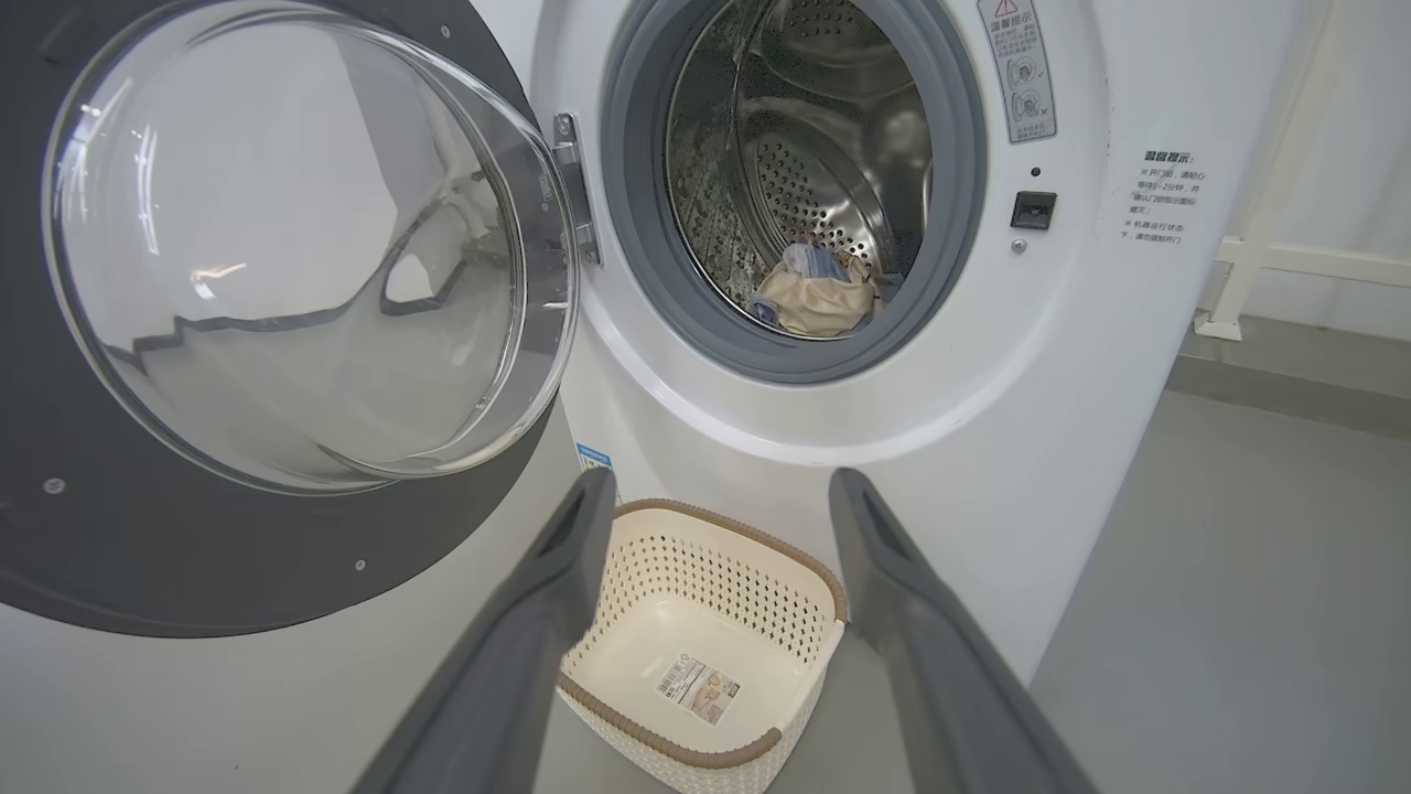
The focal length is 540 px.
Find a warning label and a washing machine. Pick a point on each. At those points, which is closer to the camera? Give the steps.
Warning label: at (698, 687), depth ≈ 53.5 cm
Washing machine: at (610, 133), depth ≈ 45.8 cm
Comparison: 45.8 < 53.5
Answer: washing machine
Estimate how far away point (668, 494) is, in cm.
64.2
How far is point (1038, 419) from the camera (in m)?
0.348
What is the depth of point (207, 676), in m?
0.600
